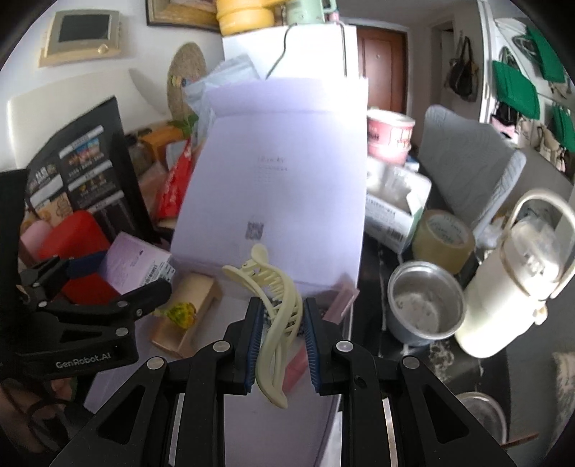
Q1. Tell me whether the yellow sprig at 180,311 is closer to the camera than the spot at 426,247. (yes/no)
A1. Yes.

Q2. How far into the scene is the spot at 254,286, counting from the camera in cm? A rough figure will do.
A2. 12cm.

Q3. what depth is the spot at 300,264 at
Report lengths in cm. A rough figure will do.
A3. 21cm.

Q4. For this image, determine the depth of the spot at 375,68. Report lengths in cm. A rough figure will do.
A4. 236cm.

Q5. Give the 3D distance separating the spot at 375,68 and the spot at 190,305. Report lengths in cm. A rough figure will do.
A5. 383cm.

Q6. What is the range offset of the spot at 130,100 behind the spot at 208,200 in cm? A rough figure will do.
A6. 9cm.

